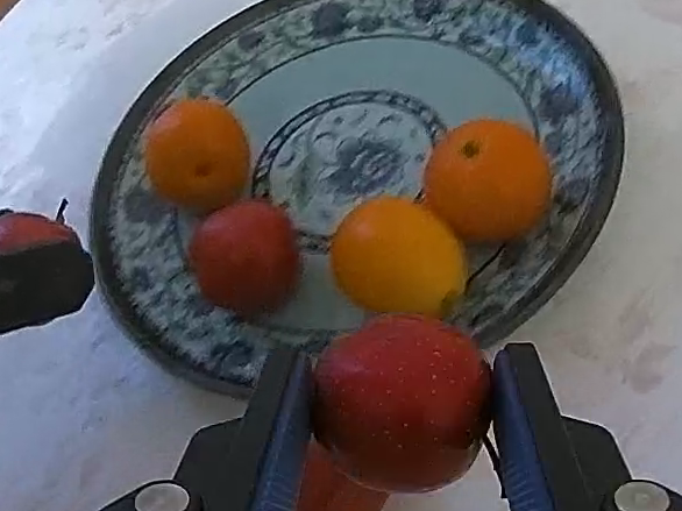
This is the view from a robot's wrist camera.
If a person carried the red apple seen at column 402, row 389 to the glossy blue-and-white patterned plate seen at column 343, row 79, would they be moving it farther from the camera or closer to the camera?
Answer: farther
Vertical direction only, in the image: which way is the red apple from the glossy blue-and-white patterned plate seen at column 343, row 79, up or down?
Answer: down
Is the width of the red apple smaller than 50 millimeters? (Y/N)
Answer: Y
